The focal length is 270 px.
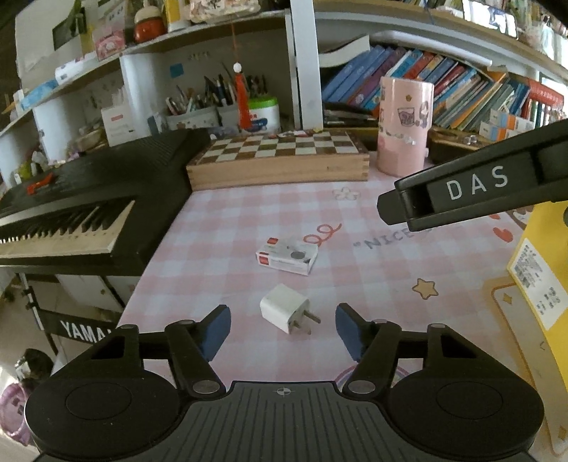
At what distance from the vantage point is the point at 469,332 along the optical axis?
0.178 meters

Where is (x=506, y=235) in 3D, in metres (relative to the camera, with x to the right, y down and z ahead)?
(0.298, -0.013, 0.267)

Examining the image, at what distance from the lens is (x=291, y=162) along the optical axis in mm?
381

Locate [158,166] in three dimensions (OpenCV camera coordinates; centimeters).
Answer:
(-22.4, -13.8, 41.5)

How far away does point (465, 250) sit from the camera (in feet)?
0.839

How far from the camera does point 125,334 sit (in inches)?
3.16

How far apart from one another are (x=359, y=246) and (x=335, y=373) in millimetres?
145

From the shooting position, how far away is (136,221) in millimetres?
328

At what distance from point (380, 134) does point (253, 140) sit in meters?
0.226

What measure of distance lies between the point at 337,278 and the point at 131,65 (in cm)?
66.2

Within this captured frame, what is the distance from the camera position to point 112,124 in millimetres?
558

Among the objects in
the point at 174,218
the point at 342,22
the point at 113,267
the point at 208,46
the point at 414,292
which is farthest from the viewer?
the point at 208,46

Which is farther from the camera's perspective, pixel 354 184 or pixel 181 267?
pixel 354 184

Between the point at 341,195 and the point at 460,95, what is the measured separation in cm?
47.1

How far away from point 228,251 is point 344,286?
0.133 meters

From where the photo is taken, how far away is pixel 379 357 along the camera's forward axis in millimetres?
73

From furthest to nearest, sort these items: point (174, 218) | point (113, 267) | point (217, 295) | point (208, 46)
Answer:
point (208, 46)
point (174, 218)
point (113, 267)
point (217, 295)

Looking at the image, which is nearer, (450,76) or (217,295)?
(217,295)

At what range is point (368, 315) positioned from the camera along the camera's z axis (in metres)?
0.210

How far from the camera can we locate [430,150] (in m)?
0.428

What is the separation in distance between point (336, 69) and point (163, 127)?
46.8 centimetres

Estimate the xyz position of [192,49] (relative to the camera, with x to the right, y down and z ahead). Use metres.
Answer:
(-0.278, -0.580, 0.597)

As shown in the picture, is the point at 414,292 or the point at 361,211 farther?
the point at 361,211
